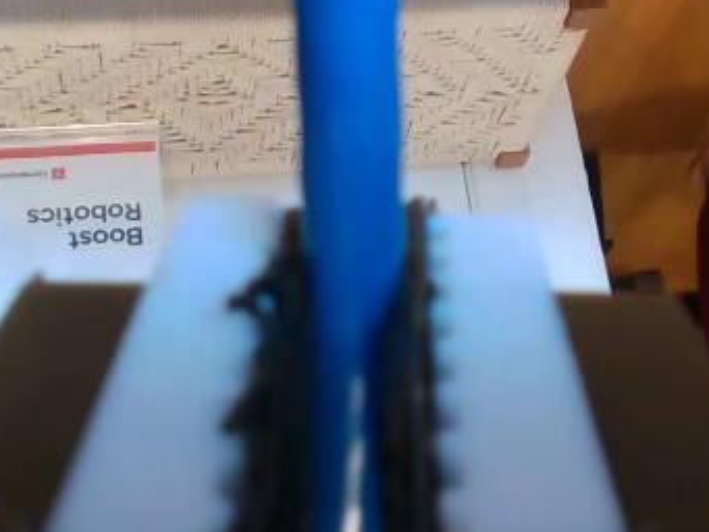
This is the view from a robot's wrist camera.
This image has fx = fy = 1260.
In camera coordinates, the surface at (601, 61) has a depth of 2.22 m.
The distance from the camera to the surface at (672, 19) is 2.13 m.
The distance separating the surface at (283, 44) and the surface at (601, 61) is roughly 0.92 m.
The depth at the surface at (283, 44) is 1.47 m.
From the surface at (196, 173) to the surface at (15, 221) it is 0.30 m.
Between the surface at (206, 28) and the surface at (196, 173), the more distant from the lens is the surface at (196, 173).
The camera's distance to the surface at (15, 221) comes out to 1.54 m.
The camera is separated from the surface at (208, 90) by 1.55 m.
